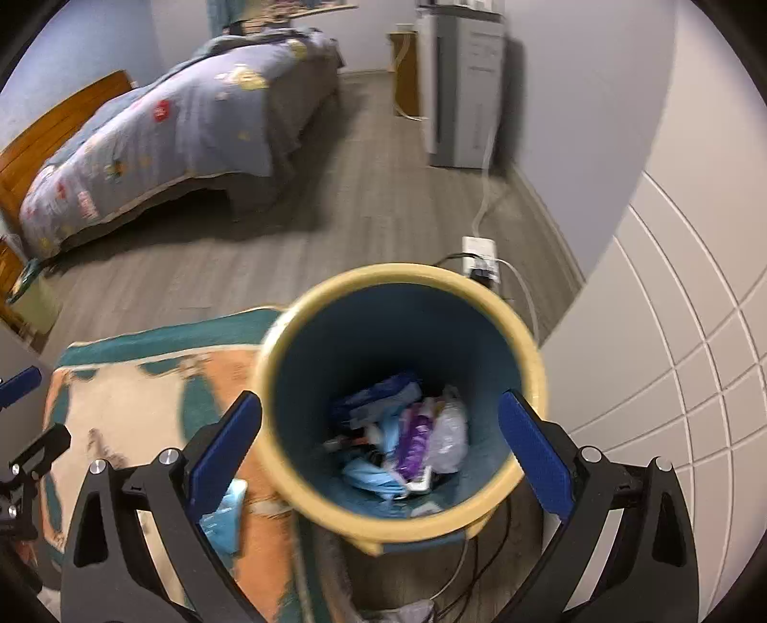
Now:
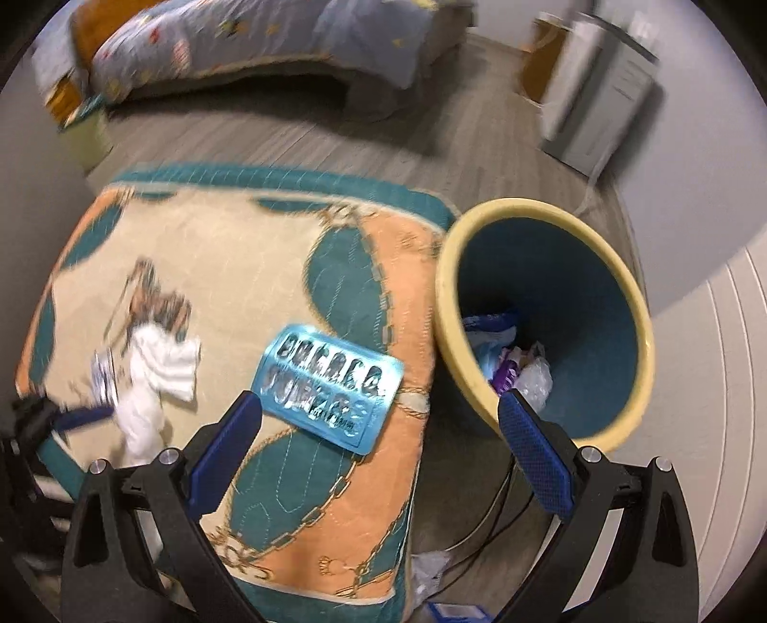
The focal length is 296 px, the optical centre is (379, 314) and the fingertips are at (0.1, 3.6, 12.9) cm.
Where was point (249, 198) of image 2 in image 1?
[137, 365]
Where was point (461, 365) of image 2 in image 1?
[285, 487]
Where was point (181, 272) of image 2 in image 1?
[115, 437]
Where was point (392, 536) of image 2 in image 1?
[286, 608]
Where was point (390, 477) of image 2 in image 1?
[266, 566]
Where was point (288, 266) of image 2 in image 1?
[168, 420]
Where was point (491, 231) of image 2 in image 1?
[321, 320]
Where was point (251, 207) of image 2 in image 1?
[140, 373]
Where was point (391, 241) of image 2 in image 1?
[226, 377]
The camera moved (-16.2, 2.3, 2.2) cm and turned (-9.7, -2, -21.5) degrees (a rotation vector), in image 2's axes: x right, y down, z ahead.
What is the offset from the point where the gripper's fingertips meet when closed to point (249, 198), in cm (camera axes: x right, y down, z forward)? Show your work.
In image 1: (137, 365)
Lens distortion: too large to triangulate
Depth ≈ 26.9 cm
Right of the camera ≈ -13.5 cm
Down from the camera ≈ -12.0 cm
Offset = (right, down, depth) − fingertips = (-13.5, -12.0, 26.9) − (0.1, 3.6, 12.9) = (-13.6, -15.6, 14.0) cm
Between the fingers? no
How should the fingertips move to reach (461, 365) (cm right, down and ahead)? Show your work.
In image 1: (285, 487)
Lens distortion: too large to triangulate
Depth ≈ 18.9 cm
Right of the camera ≈ 5.5 cm
Down from the camera ≈ 3.4 cm
Offset = (right, down, depth) − fingertips = (5.5, 3.4, 18.9) − (0.1, 3.6, 12.9) = (5.4, -0.2, 6.0) cm
Between the fingers? no
